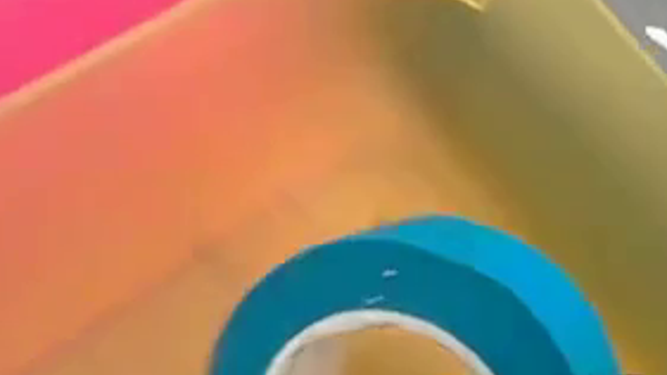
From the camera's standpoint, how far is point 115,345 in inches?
6.08

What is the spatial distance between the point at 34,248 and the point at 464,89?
86mm

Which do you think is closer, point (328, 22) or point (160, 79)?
point (160, 79)

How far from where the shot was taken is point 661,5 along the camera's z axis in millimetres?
1284

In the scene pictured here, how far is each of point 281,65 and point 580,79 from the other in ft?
0.17

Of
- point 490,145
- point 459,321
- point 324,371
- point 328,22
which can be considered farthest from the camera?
point 490,145

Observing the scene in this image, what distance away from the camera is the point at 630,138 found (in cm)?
12.9

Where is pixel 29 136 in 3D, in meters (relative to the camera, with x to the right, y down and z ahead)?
(-0.039, -0.006, 0.111)

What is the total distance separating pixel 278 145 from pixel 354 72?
22 mm

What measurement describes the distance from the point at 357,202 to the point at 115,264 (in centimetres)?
5.2

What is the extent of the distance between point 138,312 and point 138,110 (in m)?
0.05

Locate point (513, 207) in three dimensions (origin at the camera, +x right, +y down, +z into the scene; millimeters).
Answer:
(40, 4, 168)

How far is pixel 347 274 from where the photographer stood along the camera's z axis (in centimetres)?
11.0

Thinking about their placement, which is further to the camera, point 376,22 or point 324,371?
point 376,22

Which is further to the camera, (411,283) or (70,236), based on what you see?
(70,236)

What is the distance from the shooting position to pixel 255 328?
0.12 m

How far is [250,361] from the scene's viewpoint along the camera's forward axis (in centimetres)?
11.7

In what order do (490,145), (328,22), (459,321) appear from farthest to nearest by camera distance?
1. (490,145)
2. (328,22)
3. (459,321)

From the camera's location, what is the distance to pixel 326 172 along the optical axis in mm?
174

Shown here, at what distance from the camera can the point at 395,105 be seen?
0.18 m

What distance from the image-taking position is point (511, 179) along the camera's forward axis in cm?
16.4

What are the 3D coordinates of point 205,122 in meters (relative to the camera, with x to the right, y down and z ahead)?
(-0.021, -0.011, 0.139)

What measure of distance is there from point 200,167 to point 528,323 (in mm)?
73
